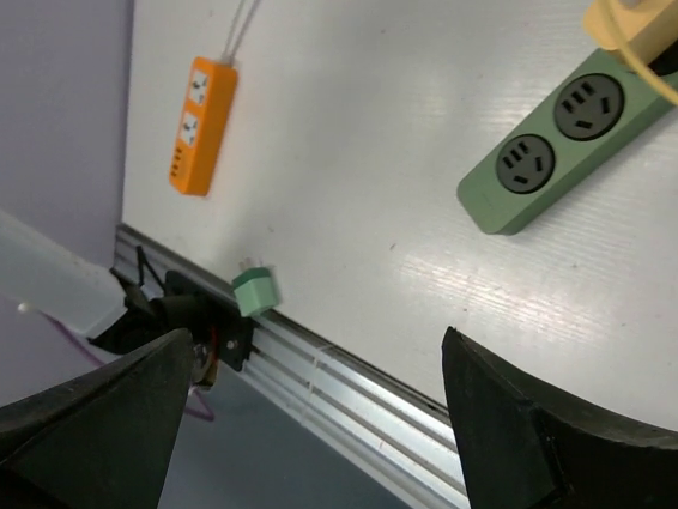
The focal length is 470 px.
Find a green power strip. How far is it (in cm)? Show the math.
Pixel: (557, 162)
Edge pixels: (532, 113), (584, 177)
Size in the image = √((584 − 532)² + (177 − 113)²) = 82 px
Actual size ≈ 5.0 cm
Depth = focal length × actual size / size in the image = 470 × 5.0 / 82 = 28.7 cm
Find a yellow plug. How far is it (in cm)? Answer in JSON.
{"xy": [653, 22], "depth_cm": 20.5}
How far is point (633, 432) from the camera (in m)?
0.07
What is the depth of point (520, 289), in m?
0.33
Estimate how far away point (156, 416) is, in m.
0.12
